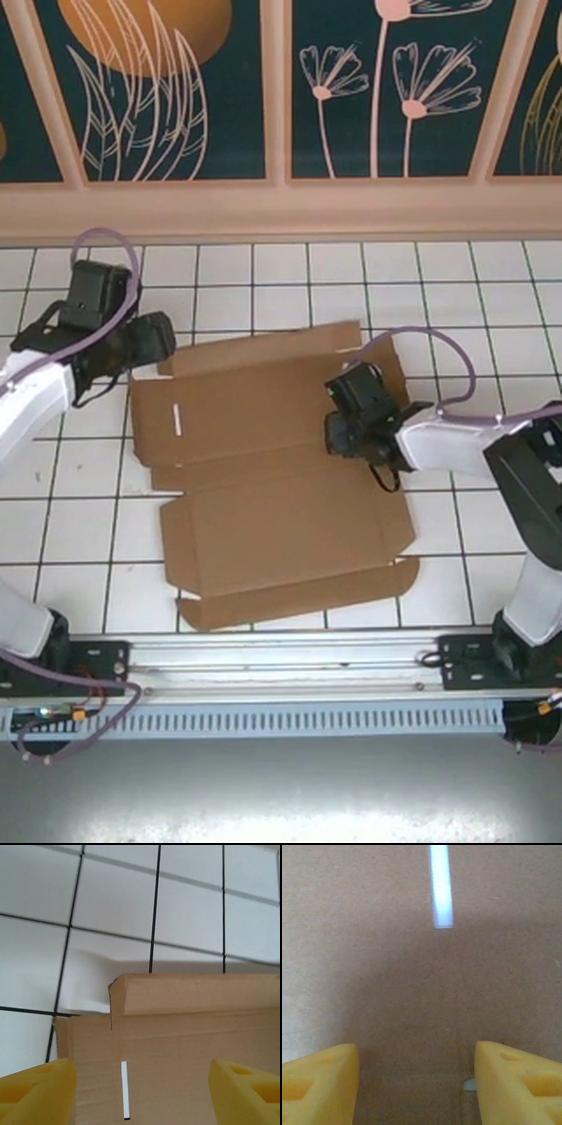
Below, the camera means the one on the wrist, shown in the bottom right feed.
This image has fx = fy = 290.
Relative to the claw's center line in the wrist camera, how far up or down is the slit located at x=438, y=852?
0.057 m up
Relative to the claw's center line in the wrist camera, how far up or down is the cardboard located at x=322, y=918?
0.035 m up
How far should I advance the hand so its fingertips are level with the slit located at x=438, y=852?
0.042 m
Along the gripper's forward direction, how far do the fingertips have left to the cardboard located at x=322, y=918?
0.033 m
